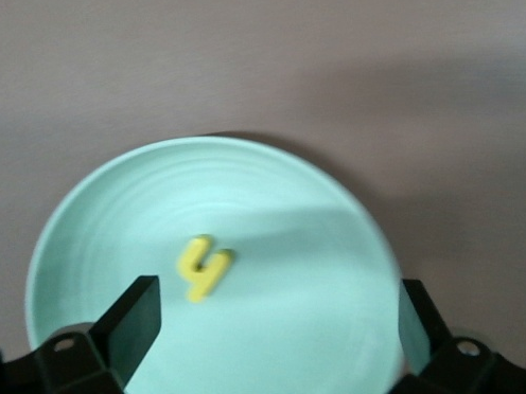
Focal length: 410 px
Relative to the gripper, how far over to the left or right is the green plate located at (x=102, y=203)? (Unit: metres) 0.100 to the left
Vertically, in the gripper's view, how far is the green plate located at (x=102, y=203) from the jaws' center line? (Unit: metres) 0.025 up
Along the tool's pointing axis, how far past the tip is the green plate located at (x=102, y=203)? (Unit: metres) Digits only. 0.058
